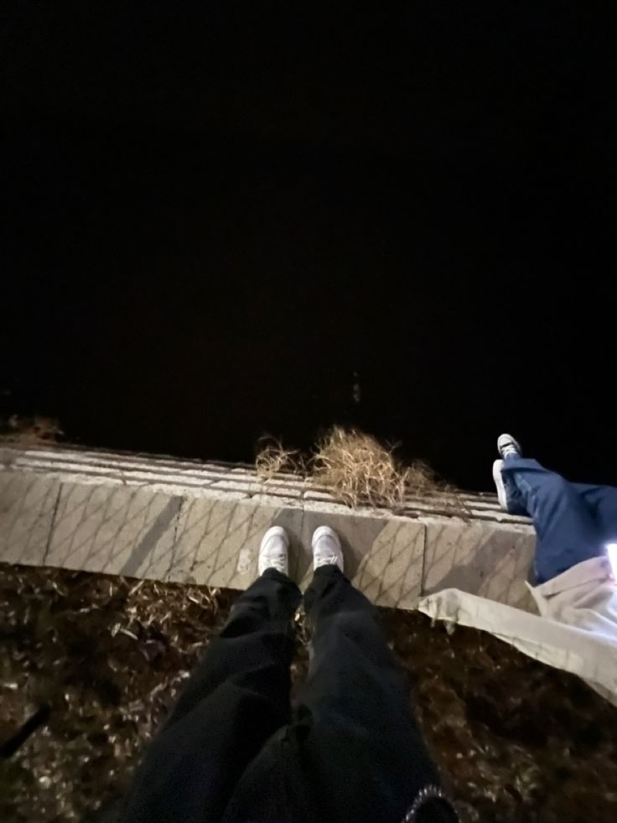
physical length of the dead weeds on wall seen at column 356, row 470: 0.89 m
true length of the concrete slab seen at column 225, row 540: 0.57 m
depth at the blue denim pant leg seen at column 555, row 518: 3.69 m
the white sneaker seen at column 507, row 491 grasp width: 0.09 m
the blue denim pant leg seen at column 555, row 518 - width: 0.22 m
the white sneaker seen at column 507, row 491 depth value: 4.06 m
